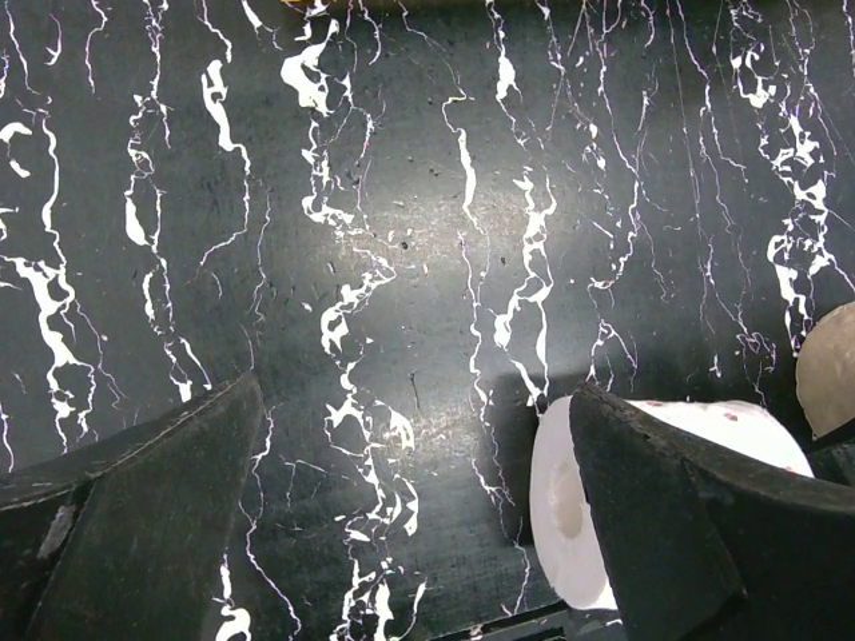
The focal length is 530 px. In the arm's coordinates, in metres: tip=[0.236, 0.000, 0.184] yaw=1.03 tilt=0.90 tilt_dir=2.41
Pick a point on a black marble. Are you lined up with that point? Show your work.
Black marble: at (441, 214)
Spot straight below the gripper: (353, 356)
Offset right in the image ≈ 0.055 m
Offset up in the image ≈ 0.088 m
Image right, in the arm's axes = (cos(yaw), sin(yaw)) = (cos(1.03), sin(1.03)) = (0.515, 0.857)
Image up, in the arm's axes = (-sin(yaw), cos(yaw)) = (-0.857, 0.515)
Move = offset right · image right + offset up · image up = 0.055 · (0.515, 0.857) + 0.088 · (-0.857, 0.515) = (-0.047, 0.092) m
Goal = tip + move = (0.236, 0.000) + (-0.047, 0.092) = (0.189, 0.092) m
Distance to move = √((-0.047)² + 0.092²) = 0.103 m
Lined up (within 0.02 m)? 0.103 ≥ 0.02, so no
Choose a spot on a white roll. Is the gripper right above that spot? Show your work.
White roll: at (740, 426)
Spot straight below the gripper: (353, 356)
Offset right in the image ≈ 0.195 m
Offset up in the image ≈ -0.035 m
Image right, in the arm's axes = (cos(yaw), sin(yaw)) = (cos(1.03), sin(1.03)) = (0.515, 0.857)
Image up, in the arm's axes = (-sin(yaw), cos(yaw)) = (-0.857, 0.515)
Move = offset right · image right + offset up · image up = 0.195 · (0.515, 0.857) + (-0.035) · (-0.857, 0.515) = (0.130, 0.149) m
Goal = tip + move = (0.236, 0.000) + (0.130, 0.149) = (0.366, 0.149) m
Distance to move = √(0.130² + 0.149²) = 0.198 m
Lined up (within 0.02 m)? 0.198 ≥ 0.02, so no
